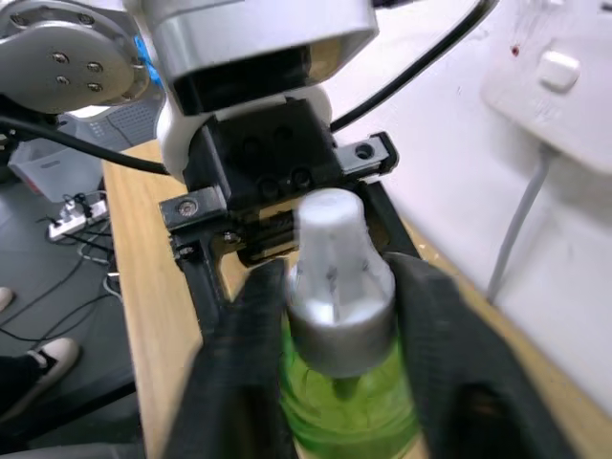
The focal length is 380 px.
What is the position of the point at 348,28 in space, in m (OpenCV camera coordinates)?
(0.009, -0.042, 0.078)

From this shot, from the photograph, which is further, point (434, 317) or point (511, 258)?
point (511, 258)

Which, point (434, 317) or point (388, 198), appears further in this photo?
point (388, 198)

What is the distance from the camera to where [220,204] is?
11.9 centimetres

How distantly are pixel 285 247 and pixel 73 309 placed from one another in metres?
1.181

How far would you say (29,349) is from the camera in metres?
1.010

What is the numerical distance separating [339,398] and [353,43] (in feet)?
0.282

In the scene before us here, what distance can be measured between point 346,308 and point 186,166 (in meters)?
0.089

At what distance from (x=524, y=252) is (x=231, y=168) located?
0.244m

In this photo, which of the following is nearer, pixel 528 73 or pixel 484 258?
pixel 528 73

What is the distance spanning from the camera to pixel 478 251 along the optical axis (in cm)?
32.2

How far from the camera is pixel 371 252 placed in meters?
0.084

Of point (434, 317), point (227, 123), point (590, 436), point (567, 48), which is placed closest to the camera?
point (434, 317)

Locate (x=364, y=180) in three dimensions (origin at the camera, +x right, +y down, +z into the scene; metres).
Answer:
(0.022, -0.018, 0.143)

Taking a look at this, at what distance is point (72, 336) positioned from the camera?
3.369ft

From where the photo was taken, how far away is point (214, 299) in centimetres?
11.5

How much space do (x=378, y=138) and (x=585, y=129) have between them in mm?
103

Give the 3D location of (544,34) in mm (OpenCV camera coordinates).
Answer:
(109, -88, 168)

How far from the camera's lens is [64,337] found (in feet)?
3.367

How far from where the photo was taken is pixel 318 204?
78 mm

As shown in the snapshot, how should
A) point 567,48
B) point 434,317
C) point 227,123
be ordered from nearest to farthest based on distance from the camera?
point 434,317 < point 227,123 < point 567,48

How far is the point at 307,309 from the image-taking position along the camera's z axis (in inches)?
3.30

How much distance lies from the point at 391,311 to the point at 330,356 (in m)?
0.017
